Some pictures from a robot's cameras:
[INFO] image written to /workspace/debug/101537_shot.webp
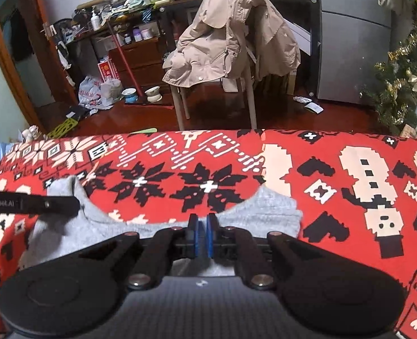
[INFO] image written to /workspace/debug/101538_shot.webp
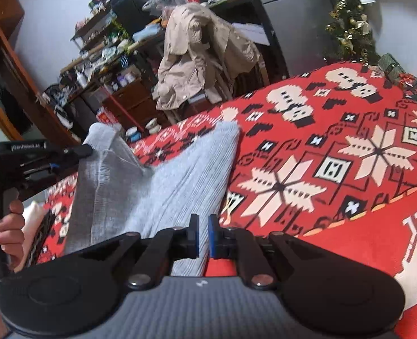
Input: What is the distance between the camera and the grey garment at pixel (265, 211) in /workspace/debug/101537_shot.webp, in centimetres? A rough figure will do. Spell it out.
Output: fourteen centimetres
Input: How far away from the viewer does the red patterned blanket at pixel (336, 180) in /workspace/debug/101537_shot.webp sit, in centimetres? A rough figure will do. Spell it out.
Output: eighteen centimetres
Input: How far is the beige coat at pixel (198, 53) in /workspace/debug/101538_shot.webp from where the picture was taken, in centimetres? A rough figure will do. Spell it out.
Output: eighty-two centimetres
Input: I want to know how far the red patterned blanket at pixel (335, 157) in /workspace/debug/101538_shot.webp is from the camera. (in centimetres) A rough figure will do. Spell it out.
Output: twenty-one centimetres
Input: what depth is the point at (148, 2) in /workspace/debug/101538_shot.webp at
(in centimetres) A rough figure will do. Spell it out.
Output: one hundred fourteen centimetres
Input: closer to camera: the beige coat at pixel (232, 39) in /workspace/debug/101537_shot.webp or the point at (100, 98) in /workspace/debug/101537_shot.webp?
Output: the beige coat at pixel (232, 39) in /workspace/debug/101537_shot.webp
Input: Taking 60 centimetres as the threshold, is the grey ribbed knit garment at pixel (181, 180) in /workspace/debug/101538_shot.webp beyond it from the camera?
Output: no
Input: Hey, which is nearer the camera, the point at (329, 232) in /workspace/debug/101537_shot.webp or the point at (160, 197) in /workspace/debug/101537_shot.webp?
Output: the point at (329, 232) in /workspace/debug/101537_shot.webp
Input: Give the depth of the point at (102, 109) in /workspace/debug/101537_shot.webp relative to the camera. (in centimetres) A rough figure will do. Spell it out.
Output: one hundred sixty-three centimetres
